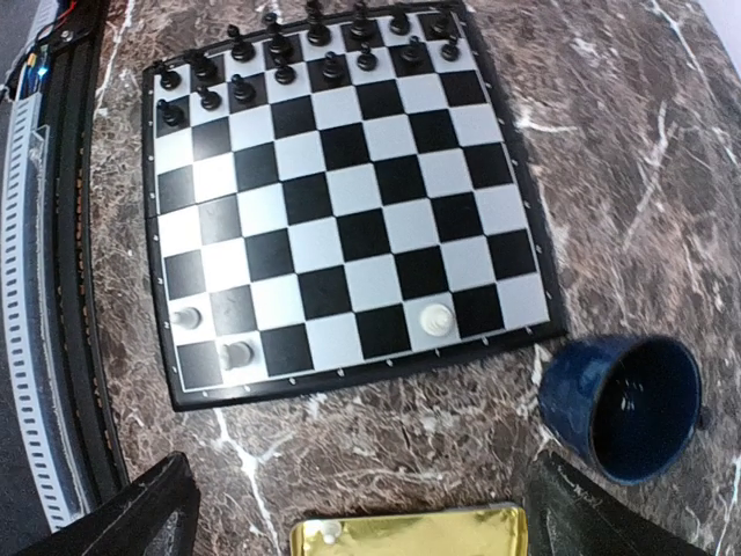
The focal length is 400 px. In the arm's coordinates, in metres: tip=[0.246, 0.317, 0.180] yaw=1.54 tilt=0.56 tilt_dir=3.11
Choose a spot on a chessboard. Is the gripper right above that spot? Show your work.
Chessboard: at (345, 225)
Spot straight below the gripper: (362, 388)
Gap right in the image ≈ -0.011 m
Gap up in the image ≈ 0.106 m
Image right, in the arm's axes = (cos(yaw), sin(yaw)) = (cos(1.54), sin(1.54)) = (0.031, 1.000)
Image up, in the arm's axes = (-sin(yaw), cos(yaw)) = (-1.000, 0.031)
Move = gap right · image right + gap up · image up = -0.011 · (0.031, 1.000) + 0.106 · (-1.000, 0.031) = (-0.106, -0.008) m
Goal = tip + move = (0.246, 0.317) + (-0.106, -0.008) = (0.140, 0.309) m
Length of the move = √((-0.106)² + (-0.008)²) = 0.106 m
Lined up (within 0.02 m)? 0.106 ≥ 0.02, so no
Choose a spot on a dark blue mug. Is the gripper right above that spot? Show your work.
Dark blue mug: at (621, 396)
Spot straight below the gripper: (362, 388)
Gap right in the image ≈ 0.191 m
Gap up in the image ≈ -0.018 m
Image right, in the arm's axes = (cos(yaw), sin(yaw)) = (cos(1.54), sin(1.54)) = (0.031, 1.000)
Image up, in the arm's axes = (-sin(yaw), cos(yaw)) = (-1.000, 0.031)
Move = gap right · image right + gap up · image up = 0.191 · (0.031, 1.000) + (-0.018) · (-1.000, 0.031) = (0.024, 0.190) m
Goal = tip + move = (0.246, 0.317) + (0.024, 0.190) = (0.270, 0.507) m
Length of the move = √(0.024² + 0.190²) = 0.192 m
Lined up (within 0.02 m)? 0.192 ≥ 0.02, so no
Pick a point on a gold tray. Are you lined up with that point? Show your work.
Gold tray: at (482, 532)
Spot straight below the gripper: (362, 388)
Gap right in the image ≈ 0.089 m
Gap up in the image ≈ -0.119 m
Image right, in the arm's axes = (cos(yaw), sin(yaw)) = (cos(1.54), sin(1.54)) = (0.031, 1.000)
Image up, in the arm's axes = (-sin(yaw), cos(yaw)) = (-1.000, 0.031)
Move = gap right · image right + gap up · image up = 0.089 · (0.031, 1.000) + (-0.119) · (-1.000, 0.031) = (0.122, 0.085) m
Goal = tip + move = (0.246, 0.317) + (0.122, 0.085) = (0.368, 0.402) m
Length of the move = √(0.122² + 0.085²) = 0.149 m
Lined up (within 0.02 m)? 0.149 ≥ 0.02, so no
